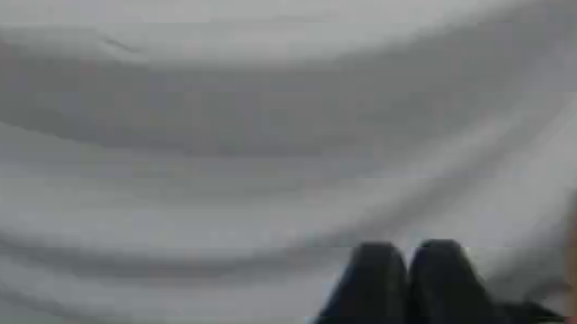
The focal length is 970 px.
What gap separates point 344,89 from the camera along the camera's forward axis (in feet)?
4.322

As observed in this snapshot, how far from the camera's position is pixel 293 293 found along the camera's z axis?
1.455m

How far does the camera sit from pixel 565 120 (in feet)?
4.746

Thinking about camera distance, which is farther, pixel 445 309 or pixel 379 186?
pixel 379 186

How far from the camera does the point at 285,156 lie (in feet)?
4.476

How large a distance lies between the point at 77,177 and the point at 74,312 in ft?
0.646

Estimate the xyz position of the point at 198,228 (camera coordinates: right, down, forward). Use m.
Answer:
(-0.123, 0.091, 1.384)

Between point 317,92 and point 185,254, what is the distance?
29.5 centimetres

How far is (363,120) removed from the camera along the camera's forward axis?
4.450ft

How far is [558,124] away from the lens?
1.446 metres

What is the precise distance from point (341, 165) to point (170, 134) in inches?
9.71

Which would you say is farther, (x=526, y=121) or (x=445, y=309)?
(x=526, y=121)

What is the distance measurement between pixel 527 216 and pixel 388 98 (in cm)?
31.3

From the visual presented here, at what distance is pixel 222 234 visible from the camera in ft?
4.577

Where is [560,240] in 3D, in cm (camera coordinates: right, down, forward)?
(42.2, 12.3, 149.6)

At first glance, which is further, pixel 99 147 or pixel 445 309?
pixel 99 147

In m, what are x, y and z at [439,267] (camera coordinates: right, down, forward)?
(0.017, 0.012, 0.109)

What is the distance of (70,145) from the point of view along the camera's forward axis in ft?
4.292

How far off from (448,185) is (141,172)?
446 millimetres

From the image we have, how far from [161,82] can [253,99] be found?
0.399 ft

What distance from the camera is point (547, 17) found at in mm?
1329
